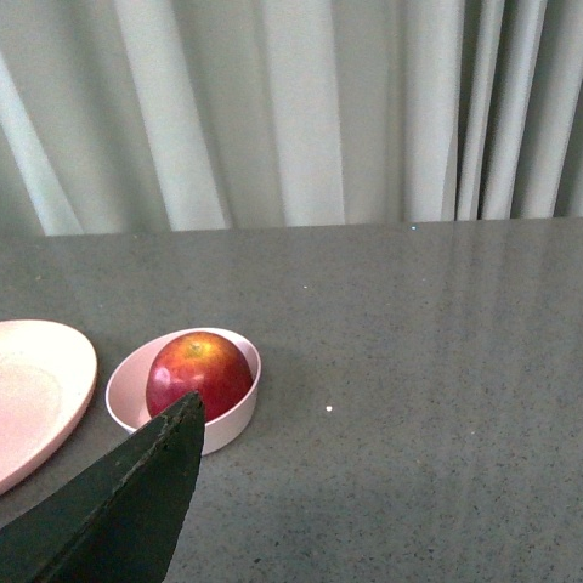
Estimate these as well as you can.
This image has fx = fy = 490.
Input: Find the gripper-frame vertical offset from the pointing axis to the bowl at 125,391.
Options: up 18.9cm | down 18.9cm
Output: down 18.9cm
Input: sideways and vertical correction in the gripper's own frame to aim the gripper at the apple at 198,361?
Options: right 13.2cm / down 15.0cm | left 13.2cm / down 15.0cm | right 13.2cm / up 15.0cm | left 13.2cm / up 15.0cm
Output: left 13.2cm / down 15.0cm
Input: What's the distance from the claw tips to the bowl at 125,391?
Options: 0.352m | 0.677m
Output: 0.352m
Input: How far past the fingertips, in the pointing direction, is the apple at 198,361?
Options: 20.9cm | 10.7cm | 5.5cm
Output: 20.9cm
